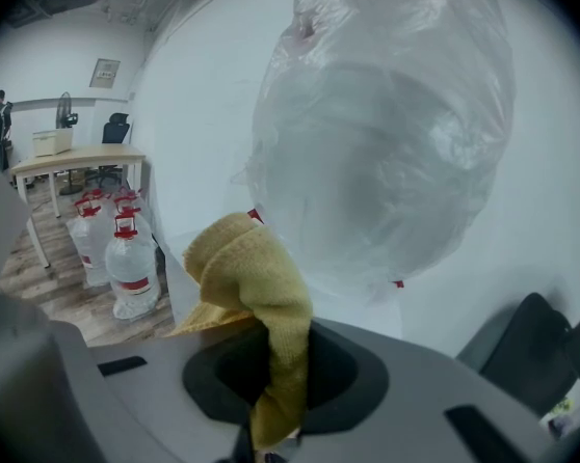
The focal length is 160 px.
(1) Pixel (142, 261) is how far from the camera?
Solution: Depth: 61.3cm.
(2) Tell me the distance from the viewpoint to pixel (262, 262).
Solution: Looks like 8.3cm.
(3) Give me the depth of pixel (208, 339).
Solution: Estimated at 6.2cm.
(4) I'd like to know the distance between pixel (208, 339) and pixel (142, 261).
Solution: About 89.0cm apart.
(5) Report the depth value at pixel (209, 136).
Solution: It's roughly 52.0cm from the lens.
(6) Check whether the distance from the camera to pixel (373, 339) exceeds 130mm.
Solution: no
